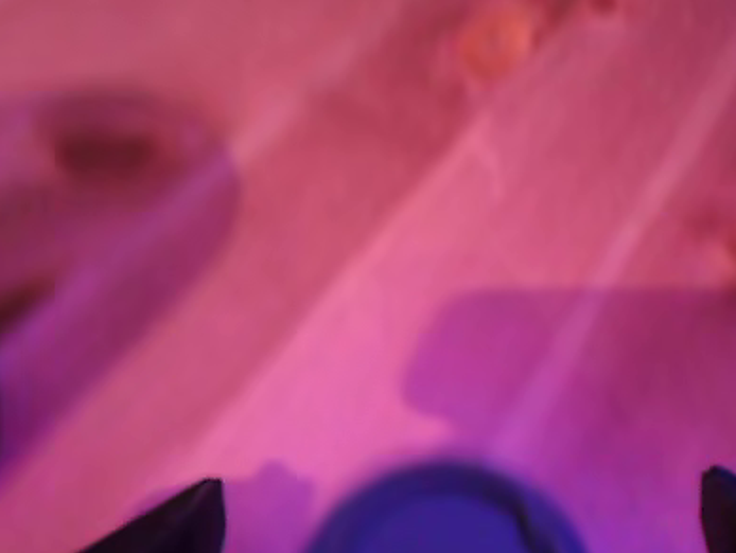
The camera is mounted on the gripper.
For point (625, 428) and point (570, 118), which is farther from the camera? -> point (570, 118)
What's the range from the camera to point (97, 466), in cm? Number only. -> 15.2
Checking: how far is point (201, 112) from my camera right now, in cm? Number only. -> 21.9
